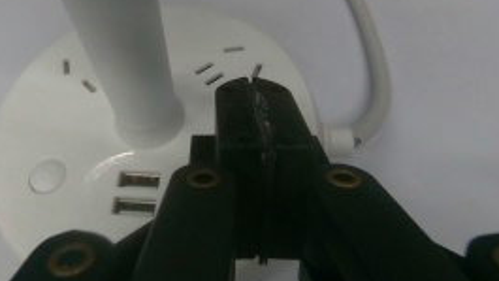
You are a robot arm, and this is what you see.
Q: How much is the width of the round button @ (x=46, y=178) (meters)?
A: 0.011 m
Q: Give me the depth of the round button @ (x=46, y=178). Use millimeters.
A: 133 mm
